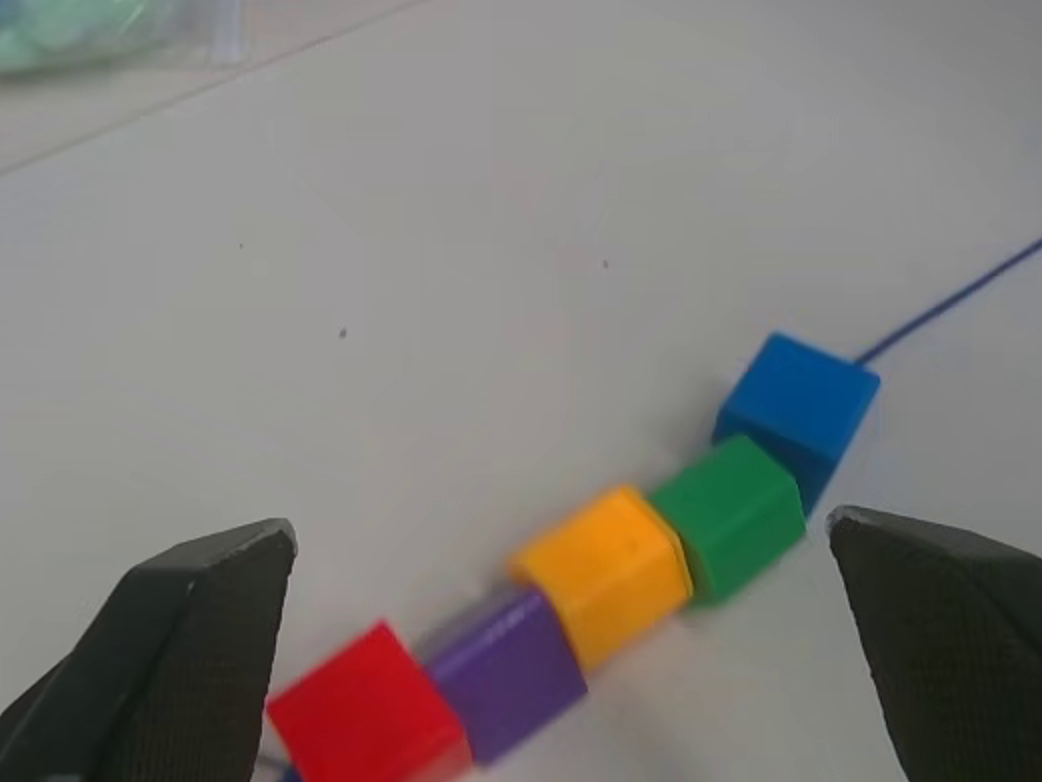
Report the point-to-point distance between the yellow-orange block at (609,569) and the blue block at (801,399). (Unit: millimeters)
68

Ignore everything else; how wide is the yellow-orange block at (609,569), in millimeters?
33

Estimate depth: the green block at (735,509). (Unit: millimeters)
187

